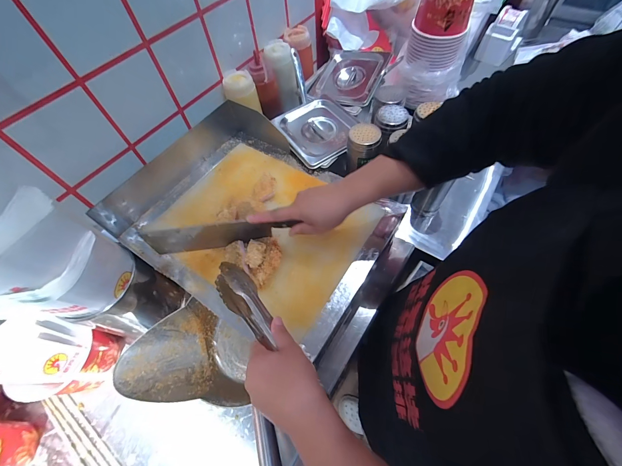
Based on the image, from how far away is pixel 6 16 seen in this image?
1.002ft

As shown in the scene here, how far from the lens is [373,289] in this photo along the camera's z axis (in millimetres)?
555

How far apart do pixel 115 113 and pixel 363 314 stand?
550 millimetres

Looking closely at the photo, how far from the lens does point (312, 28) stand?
732 millimetres

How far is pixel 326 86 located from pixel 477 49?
51.7cm

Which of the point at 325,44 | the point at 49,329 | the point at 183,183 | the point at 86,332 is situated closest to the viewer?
the point at 49,329

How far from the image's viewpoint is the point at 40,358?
1.273 feet

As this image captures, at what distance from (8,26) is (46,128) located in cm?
11.6

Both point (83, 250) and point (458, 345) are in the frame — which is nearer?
point (458, 345)

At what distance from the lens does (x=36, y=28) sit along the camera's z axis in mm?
327

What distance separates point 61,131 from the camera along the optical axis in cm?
39.5

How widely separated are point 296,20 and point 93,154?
1.970ft

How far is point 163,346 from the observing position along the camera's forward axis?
44.7 cm

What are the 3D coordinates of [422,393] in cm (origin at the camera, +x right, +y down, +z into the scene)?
(11.0, 15.9, 26.9)

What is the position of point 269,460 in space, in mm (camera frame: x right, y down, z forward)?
(-54, 300, 359)

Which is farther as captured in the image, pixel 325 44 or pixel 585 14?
pixel 585 14

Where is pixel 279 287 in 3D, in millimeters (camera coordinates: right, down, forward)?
(-49, 85, 422)

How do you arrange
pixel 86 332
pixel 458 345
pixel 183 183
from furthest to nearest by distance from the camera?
pixel 183 183
pixel 86 332
pixel 458 345

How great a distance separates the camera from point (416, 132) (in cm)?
33.3

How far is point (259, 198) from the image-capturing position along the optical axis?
0.511 m

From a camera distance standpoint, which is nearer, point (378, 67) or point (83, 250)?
point (83, 250)

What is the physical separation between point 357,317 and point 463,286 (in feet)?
0.973

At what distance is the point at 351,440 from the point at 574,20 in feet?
4.462
